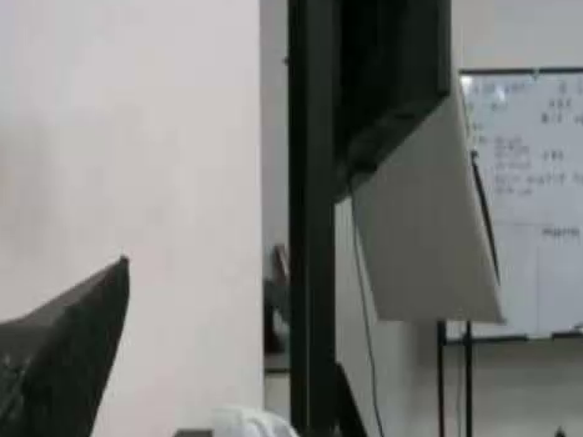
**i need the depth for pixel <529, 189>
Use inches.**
112.7 inches.

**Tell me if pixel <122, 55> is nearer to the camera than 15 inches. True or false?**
False.

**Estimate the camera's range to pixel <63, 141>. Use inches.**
30.5 inches.

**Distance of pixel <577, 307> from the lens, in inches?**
111.5 inches.

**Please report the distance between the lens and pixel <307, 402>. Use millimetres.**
892 millimetres.

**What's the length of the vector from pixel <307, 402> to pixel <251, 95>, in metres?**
0.347 metres.

